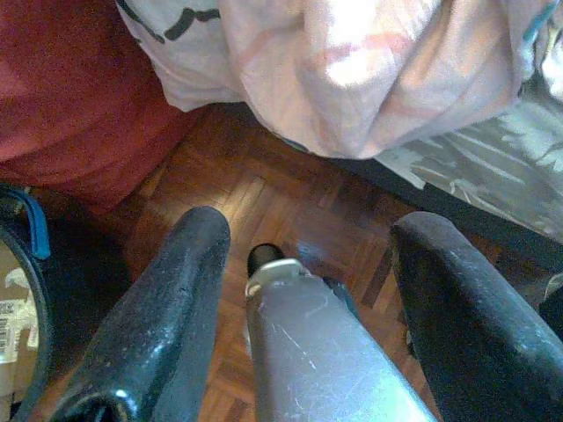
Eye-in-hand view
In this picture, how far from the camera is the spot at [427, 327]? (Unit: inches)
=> 3.1
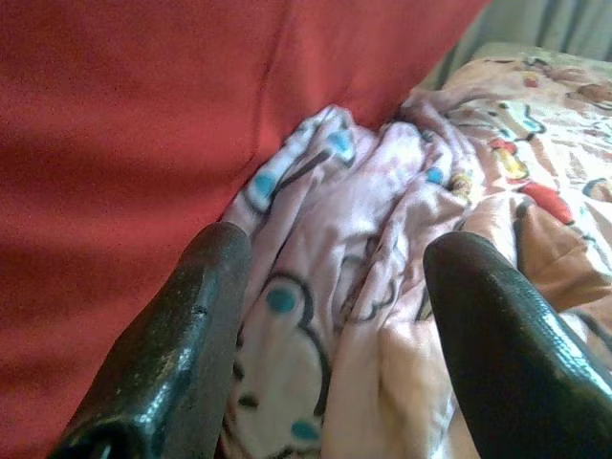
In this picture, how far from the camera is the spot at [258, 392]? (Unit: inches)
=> 15.3
